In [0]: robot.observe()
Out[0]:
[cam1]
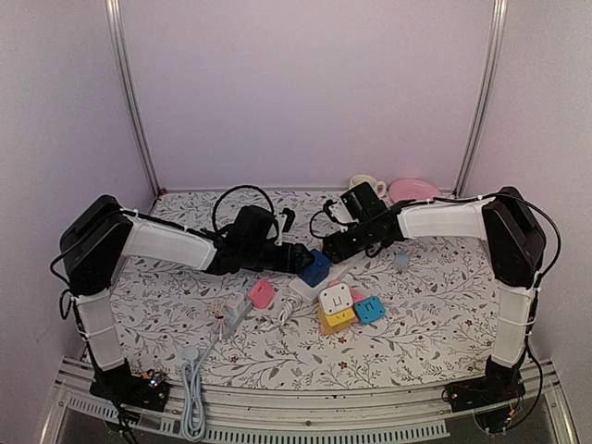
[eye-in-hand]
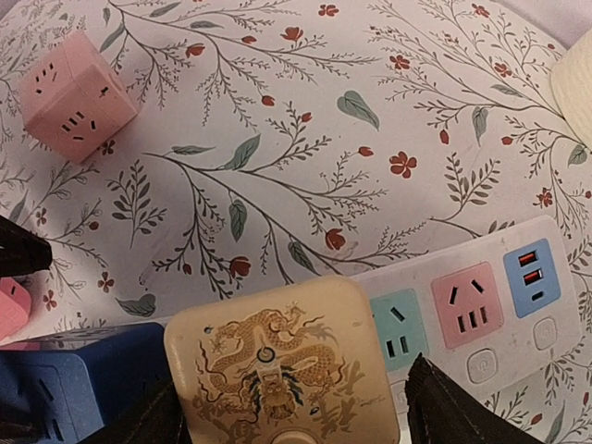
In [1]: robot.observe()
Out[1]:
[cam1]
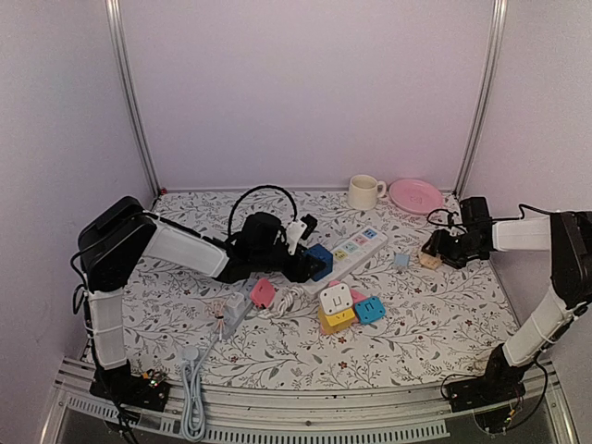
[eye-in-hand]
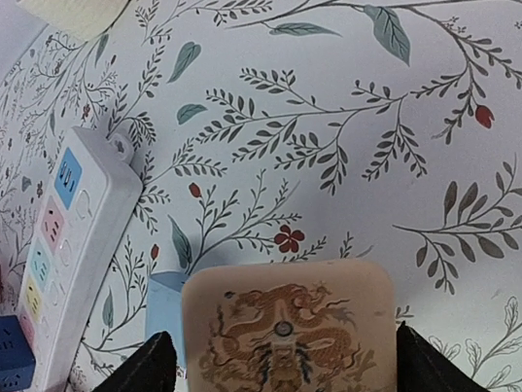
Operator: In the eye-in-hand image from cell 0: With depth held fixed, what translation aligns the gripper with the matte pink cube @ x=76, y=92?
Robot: Shift 12.9 cm to the left and 9.3 cm up.
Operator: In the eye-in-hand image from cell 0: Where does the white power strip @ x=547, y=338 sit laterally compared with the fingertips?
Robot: 12.7 cm to the right or so.
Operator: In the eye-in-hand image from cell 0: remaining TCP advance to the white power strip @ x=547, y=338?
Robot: 1.9 cm or so.
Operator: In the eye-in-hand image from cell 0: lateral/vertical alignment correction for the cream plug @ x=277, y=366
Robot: The offset is 0.6 cm to the left and 2.5 cm up.
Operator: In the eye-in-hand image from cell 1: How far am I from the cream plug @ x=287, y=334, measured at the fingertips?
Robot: roughly 2.2 cm
